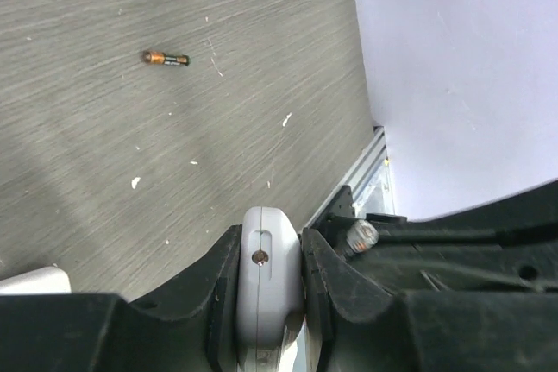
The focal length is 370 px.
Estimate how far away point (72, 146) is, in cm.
25.8
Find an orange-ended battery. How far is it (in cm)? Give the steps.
Location: (154, 57)
Endpoints: (141, 56), (188, 60)
Apparent size = sqrt((188 - 141)**2 + (60 - 56)**2) = 47 px
True size ~ 4.0 cm
Distance from the camera = focal length * true size / apparent size = 370 * 4.0 / 47 = 31.5 cm
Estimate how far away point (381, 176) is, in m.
0.77
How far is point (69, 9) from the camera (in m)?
0.25
